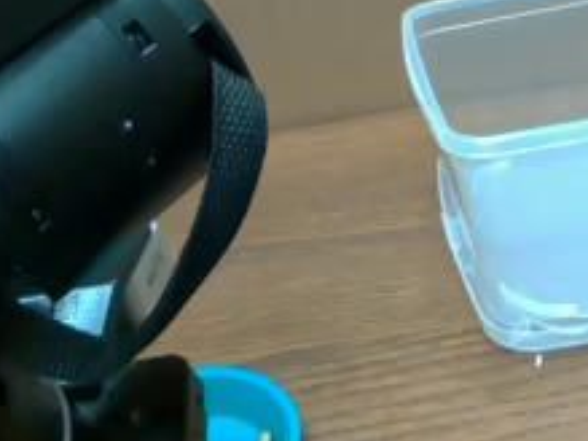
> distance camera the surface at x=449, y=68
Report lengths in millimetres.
479 mm
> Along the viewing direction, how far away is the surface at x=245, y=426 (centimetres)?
37.3 cm
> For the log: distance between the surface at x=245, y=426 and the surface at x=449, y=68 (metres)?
0.227 m
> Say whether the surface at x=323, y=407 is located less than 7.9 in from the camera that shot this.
no
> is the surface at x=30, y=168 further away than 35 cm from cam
no
